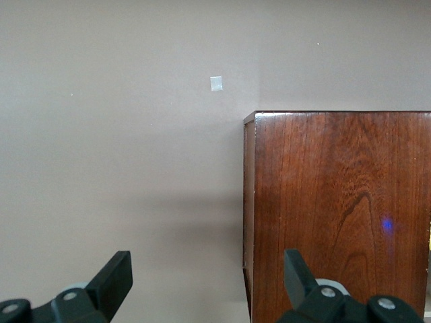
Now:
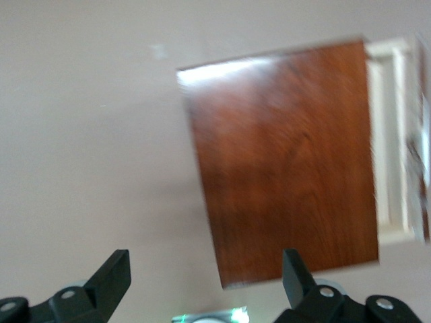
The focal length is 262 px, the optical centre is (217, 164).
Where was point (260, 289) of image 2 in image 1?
out of view
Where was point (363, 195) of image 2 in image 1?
[414, 264]
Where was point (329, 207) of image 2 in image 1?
[377, 271]
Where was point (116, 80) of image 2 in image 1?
[169, 102]
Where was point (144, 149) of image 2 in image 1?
[182, 173]
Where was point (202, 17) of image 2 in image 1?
[264, 58]
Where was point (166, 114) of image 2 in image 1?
[211, 143]
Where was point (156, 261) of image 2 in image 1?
[170, 289]
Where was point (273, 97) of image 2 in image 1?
[340, 152]
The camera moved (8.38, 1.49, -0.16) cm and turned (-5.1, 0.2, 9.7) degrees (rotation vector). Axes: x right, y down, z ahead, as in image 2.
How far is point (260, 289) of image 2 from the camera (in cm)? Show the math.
Match in image 1: out of view, so can't triangulate
Depth by eye ≈ 65.7 cm
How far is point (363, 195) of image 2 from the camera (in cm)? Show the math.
Match in image 1: (414, 264)
Lens distortion: small
Without the rotation = (414, 264) rotated by (5.1, -0.2, -9.7) degrees = (420, 205)
Shift in x = 420 - 363 = 57 px
Pixels from centre = 420 - 217 = 203 px
Depth = (focal length × move right - pixels from centre × move ahead) / shift = (262 × 8.38 - 203 × (-0.16)) / 57 = (2195.56 - (-32.48)) / 57 = 2228.04 / 57 = 39.1 cm
